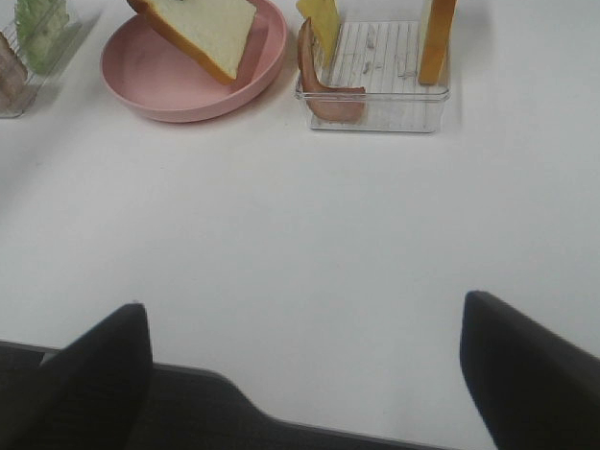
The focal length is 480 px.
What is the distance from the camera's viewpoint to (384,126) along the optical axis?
438 mm

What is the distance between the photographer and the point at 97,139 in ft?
1.603

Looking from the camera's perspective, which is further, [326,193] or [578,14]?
[578,14]

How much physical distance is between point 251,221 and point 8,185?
0.250 metres

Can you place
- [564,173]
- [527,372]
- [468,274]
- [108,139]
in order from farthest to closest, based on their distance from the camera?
[108,139], [564,173], [468,274], [527,372]

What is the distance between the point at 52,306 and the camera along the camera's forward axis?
0.387 m

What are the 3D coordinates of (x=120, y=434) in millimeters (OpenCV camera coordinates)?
(-37, 44, 103)

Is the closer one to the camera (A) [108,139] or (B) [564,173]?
(B) [564,173]

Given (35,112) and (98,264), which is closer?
(98,264)

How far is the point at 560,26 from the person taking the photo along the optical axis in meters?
0.491

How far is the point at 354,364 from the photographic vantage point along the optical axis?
331 mm

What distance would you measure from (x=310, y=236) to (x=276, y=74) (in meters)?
0.195

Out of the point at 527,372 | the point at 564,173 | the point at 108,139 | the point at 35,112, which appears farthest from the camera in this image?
the point at 35,112

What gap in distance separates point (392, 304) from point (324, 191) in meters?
0.117

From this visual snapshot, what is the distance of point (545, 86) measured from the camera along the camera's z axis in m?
0.448

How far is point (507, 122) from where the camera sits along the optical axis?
1.411ft

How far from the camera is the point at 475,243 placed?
36.9cm

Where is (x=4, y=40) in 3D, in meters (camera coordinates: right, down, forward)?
(-0.308, -0.192, 0.498)

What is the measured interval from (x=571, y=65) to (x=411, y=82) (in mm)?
150

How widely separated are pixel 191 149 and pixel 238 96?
0.069 metres

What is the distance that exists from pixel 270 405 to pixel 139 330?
0.233 meters

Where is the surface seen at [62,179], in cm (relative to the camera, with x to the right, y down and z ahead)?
(-22.7, -4.4, 46.3)

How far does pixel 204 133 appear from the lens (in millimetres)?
473
